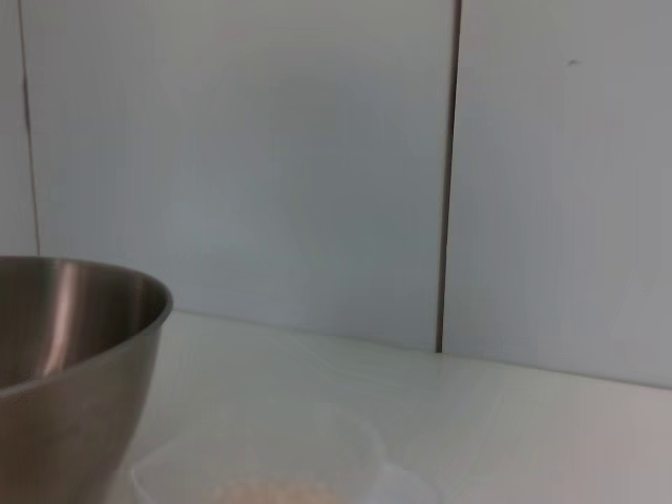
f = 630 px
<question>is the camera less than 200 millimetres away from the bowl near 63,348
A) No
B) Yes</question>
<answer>A)</answer>
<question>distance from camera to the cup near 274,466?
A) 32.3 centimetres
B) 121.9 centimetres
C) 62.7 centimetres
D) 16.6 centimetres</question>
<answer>A)</answer>
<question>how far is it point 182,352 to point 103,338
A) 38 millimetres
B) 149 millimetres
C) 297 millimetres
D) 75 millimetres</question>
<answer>B)</answer>
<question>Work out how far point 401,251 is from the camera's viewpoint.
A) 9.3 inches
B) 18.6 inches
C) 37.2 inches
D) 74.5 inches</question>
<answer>B)</answer>
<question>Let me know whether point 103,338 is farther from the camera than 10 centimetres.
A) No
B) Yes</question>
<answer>B)</answer>
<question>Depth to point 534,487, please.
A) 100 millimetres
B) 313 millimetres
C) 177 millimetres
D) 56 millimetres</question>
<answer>B)</answer>
